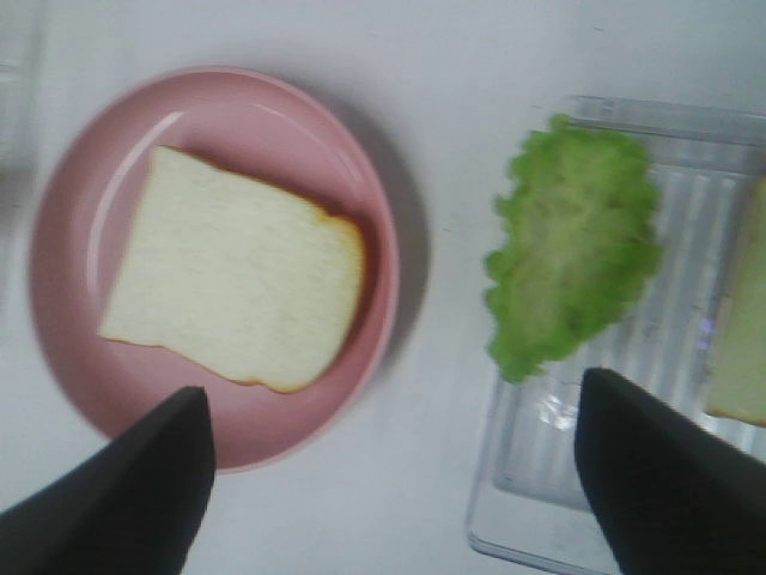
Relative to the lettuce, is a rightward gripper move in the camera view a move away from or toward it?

toward

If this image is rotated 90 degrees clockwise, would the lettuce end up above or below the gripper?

below

